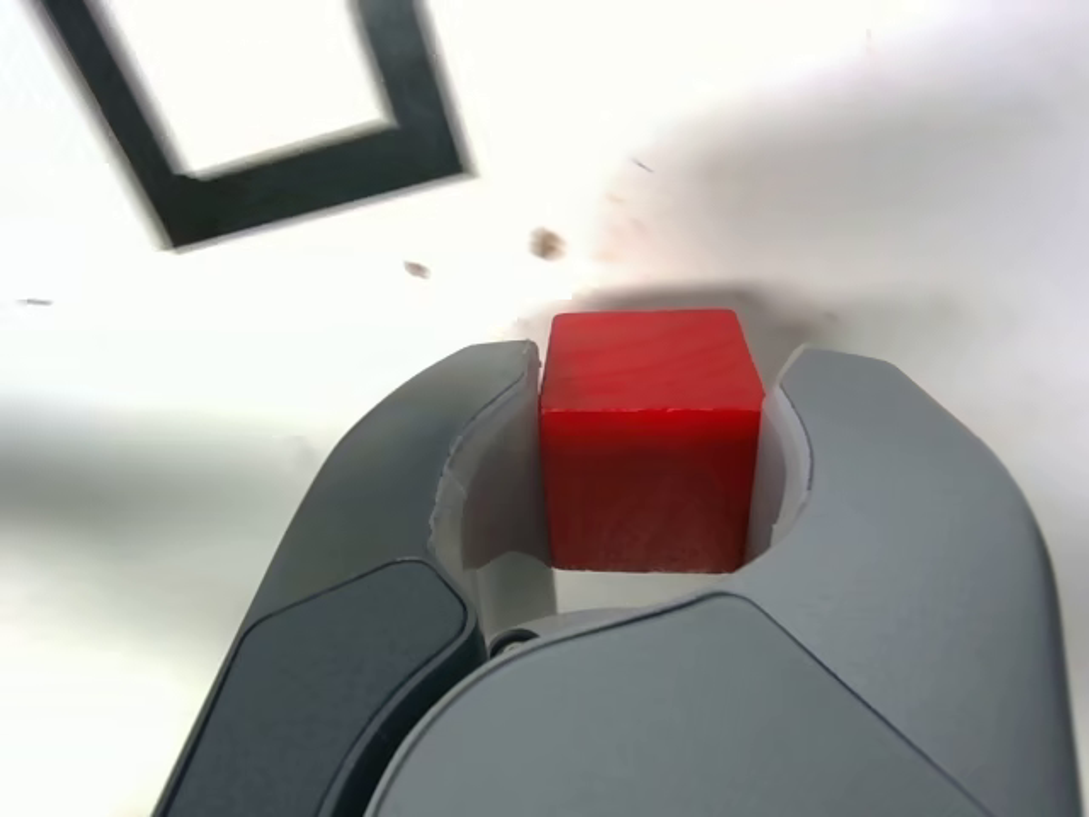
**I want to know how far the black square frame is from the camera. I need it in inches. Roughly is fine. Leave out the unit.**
7

